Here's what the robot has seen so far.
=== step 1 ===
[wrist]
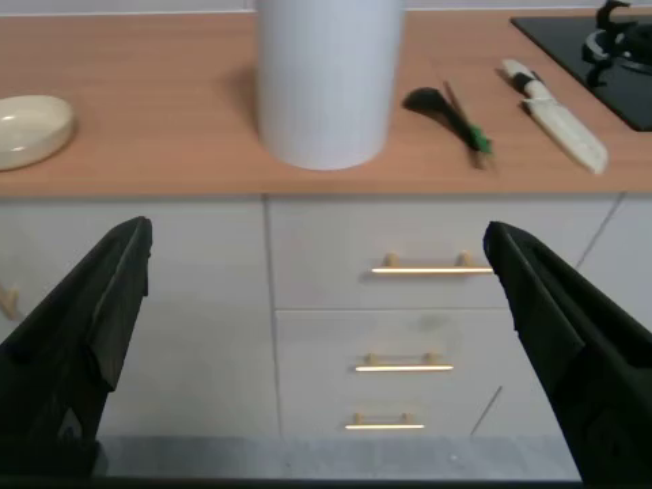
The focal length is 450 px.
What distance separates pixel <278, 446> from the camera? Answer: approximately 0.921 meters
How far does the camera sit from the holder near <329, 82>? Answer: approximately 0.354 meters
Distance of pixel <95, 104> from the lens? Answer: approximately 0.473 meters
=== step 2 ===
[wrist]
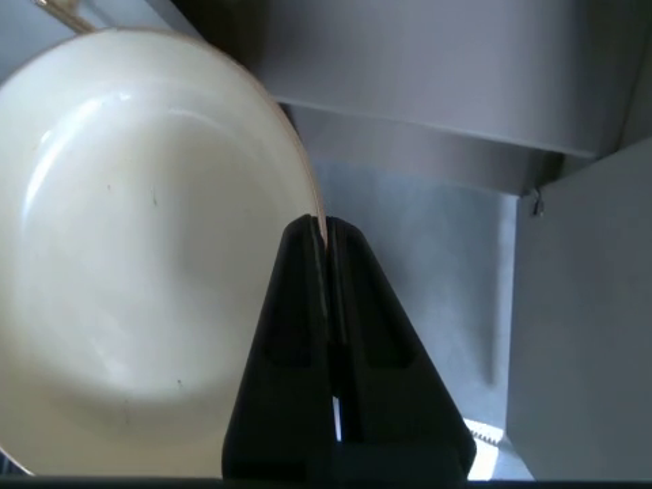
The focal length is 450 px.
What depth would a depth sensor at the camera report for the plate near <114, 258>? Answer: approximately 0.166 meters
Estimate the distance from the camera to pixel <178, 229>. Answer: approximately 0.163 meters
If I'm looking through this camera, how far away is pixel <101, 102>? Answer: approximately 0.157 meters
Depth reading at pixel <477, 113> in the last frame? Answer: approximately 0.461 meters
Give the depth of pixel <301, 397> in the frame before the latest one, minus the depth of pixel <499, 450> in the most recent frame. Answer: -0.116 meters
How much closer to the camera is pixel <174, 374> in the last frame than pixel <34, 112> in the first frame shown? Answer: 0.288 meters
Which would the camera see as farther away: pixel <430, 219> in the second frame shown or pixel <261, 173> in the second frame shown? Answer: pixel <430, 219> in the second frame shown
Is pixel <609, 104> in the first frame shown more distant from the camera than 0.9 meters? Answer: no
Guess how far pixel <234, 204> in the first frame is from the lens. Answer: approximately 0.429 meters
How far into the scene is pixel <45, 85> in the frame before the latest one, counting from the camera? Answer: approximately 0.506 meters
